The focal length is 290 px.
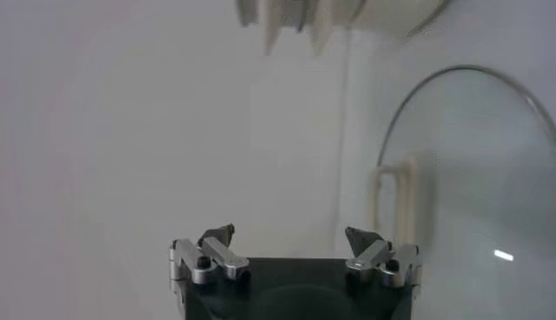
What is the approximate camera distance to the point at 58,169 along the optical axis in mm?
636

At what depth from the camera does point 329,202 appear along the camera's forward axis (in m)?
0.657

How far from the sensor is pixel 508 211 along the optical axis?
8.96 inches

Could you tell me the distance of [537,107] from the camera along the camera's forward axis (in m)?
0.204

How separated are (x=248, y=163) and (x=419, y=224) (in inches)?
15.85

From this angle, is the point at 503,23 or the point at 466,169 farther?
the point at 466,169

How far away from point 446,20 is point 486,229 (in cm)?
20.1

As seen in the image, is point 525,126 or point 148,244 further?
point 148,244

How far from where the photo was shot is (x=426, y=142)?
12.35 inches

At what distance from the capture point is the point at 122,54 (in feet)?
2.043

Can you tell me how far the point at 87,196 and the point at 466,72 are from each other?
2.397 ft

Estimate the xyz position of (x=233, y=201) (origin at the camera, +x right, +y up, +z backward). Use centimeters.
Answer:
(-10.2, -8.3, -65.4)

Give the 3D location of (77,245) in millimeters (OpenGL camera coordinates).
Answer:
(-458, -185, -650)

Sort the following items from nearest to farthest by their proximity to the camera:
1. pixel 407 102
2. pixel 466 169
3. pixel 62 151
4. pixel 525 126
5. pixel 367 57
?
pixel 525 126, pixel 466 169, pixel 407 102, pixel 367 57, pixel 62 151

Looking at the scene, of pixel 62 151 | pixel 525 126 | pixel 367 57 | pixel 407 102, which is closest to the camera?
pixel 525 126

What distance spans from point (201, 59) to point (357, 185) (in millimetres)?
433

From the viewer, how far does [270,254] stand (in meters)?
0.660

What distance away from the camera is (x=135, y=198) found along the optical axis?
649 millimetres

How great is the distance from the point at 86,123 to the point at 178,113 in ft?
0.657

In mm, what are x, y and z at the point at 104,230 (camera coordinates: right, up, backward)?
(-396, -151, -650)

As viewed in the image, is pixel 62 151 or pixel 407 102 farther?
pixel 62 151

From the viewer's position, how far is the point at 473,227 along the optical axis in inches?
10.23

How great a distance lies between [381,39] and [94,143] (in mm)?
620
